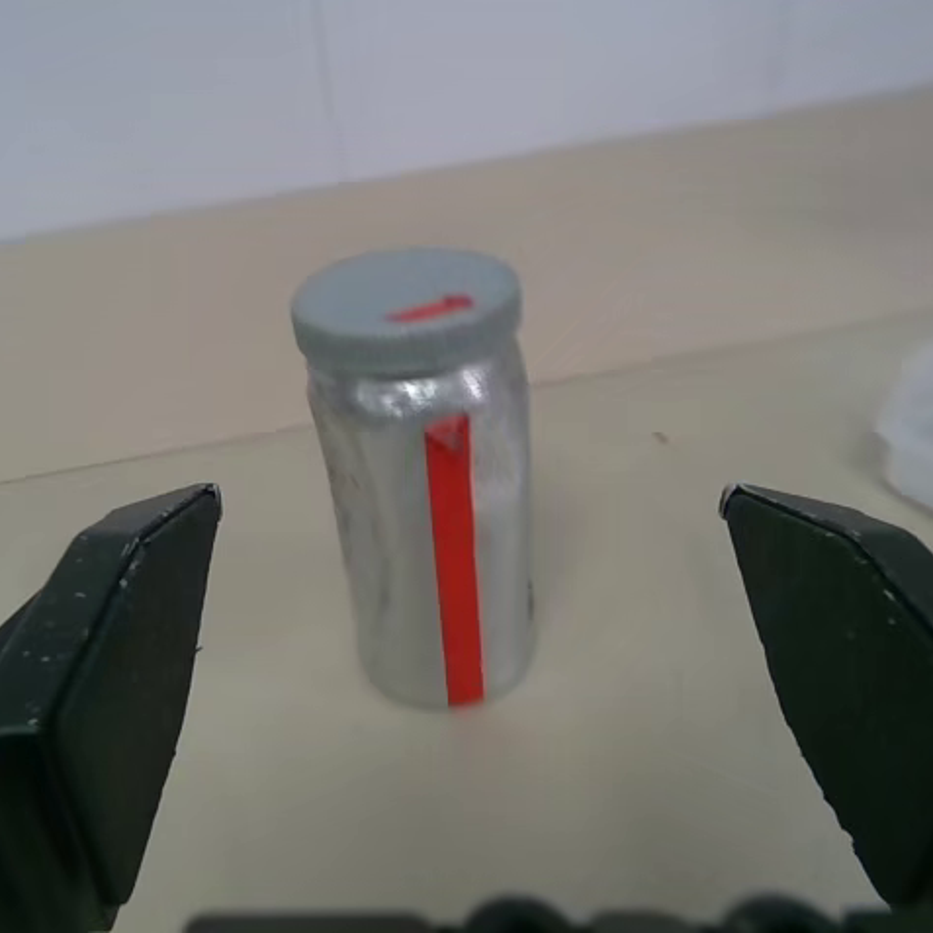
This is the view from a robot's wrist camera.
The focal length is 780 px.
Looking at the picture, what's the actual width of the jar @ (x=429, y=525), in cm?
Around 5 cm across.
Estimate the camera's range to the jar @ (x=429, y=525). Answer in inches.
Roughly 7 in.
